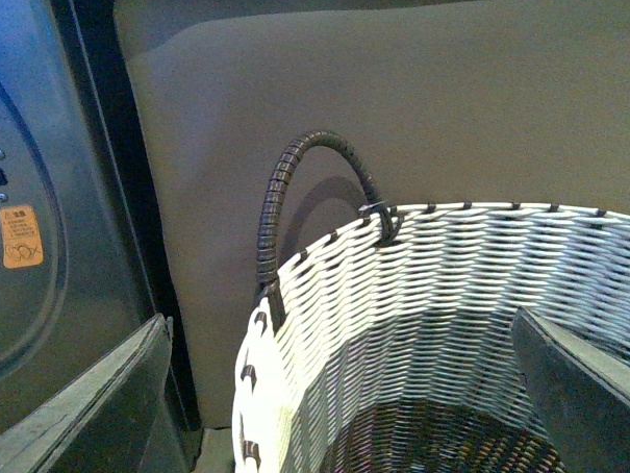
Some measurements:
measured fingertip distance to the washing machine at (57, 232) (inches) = 13
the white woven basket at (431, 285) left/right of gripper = right
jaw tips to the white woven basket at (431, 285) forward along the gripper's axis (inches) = 9
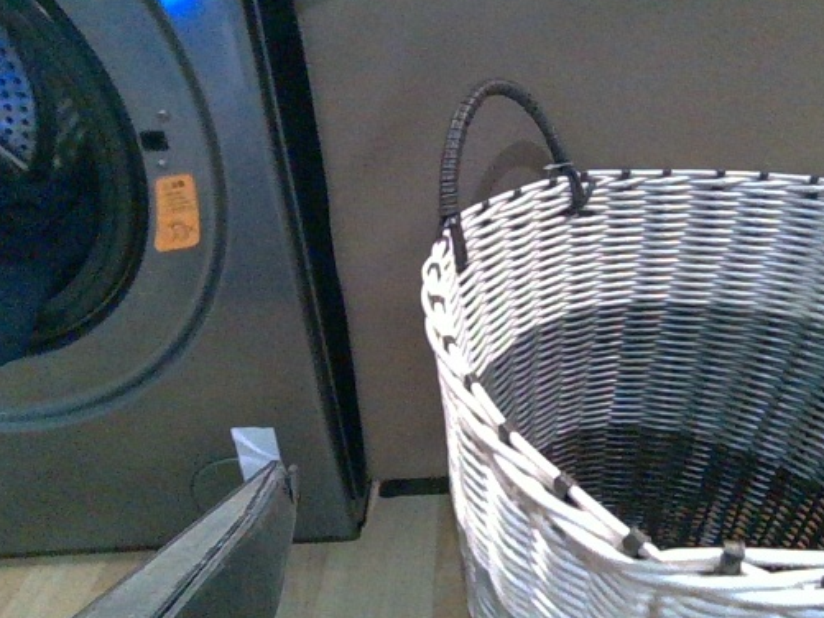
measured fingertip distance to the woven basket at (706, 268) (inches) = 15
